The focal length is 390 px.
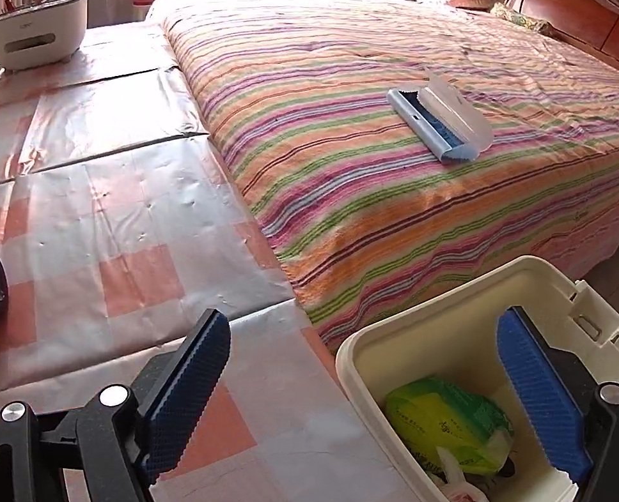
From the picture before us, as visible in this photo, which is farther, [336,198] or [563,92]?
[563,92]

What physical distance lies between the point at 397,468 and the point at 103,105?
522 mm

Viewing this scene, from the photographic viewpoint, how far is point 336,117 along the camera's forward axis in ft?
1.50

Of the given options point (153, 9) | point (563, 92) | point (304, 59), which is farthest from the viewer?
point (153, 9)

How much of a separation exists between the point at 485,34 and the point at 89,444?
5.103ft

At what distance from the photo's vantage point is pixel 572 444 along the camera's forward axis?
0.196ft

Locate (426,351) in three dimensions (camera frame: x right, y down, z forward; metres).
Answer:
(0.090, 0.081, 0.296)

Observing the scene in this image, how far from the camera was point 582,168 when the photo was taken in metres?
0.49

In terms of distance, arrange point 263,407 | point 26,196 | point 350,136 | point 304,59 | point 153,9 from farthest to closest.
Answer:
point 153,9
point 304,59
point 350,136
point 26,196
point 263,407

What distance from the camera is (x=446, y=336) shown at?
294mm

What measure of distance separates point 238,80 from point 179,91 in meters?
0.10

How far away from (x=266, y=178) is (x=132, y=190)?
0.14 metres

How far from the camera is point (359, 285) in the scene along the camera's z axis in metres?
0.33

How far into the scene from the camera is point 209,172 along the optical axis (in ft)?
1.20

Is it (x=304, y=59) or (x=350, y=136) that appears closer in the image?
(x=350, y=136)

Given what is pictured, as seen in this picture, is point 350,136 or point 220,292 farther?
point 350,136

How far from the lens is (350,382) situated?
8.41 inches

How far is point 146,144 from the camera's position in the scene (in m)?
0.39

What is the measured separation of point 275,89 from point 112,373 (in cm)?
43.2

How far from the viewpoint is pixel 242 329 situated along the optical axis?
24.3 cm

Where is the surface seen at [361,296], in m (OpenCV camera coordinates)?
(0.044, 0.039, 0.335)

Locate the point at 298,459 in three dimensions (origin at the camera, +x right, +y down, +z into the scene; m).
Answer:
(-0.009, 0.109, 0.186)

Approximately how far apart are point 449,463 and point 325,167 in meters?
0.30
